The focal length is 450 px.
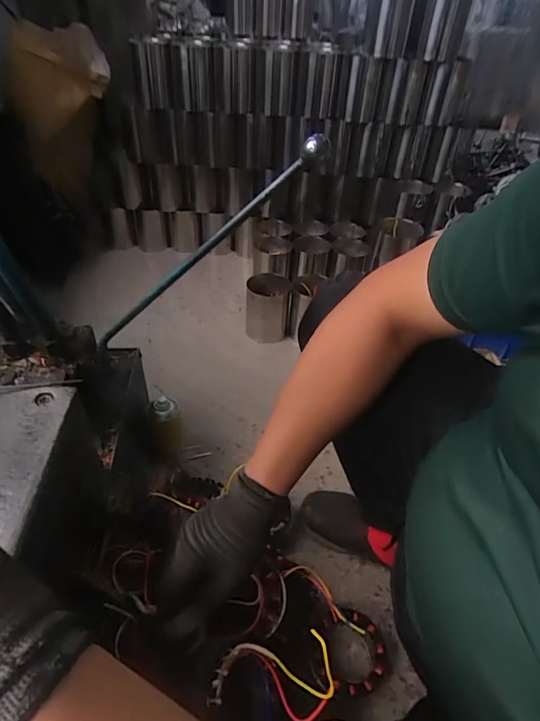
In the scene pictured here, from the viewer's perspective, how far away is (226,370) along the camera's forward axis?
1.192 m

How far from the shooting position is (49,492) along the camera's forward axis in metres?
0.518

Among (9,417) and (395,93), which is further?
(395,93)

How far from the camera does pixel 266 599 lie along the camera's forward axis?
2.036ft

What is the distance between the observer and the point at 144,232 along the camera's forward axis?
1.652 metres

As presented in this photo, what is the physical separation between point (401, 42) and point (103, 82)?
101.4cm

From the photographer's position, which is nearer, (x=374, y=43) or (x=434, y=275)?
(x=434, y=275)

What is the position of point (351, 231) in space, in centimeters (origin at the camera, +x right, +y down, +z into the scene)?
(27.9, -44.2, 154.7)

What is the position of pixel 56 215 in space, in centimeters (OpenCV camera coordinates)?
(-70.6, -47.9, 147.2)

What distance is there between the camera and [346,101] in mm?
1341

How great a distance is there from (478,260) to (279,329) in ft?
3.052

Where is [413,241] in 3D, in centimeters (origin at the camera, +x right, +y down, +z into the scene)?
(36.1, -30.1, 113.8)

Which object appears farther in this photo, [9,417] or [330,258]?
[330,258]

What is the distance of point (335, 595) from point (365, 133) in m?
1.248

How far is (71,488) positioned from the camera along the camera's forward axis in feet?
1.852

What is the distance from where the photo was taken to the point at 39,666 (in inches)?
6.73

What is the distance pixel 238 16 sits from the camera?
1350 mm

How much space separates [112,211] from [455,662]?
5.364ft

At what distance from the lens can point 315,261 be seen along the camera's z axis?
1378mm

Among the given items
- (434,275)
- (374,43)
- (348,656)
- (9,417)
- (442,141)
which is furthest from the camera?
(442,141)

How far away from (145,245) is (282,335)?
750mm

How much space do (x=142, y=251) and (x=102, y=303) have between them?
23.7 centimetres

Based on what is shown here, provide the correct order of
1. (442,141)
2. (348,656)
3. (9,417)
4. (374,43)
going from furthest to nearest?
1. (442,141)
2. (374,43)
3. (348,656)
4. (9,417)
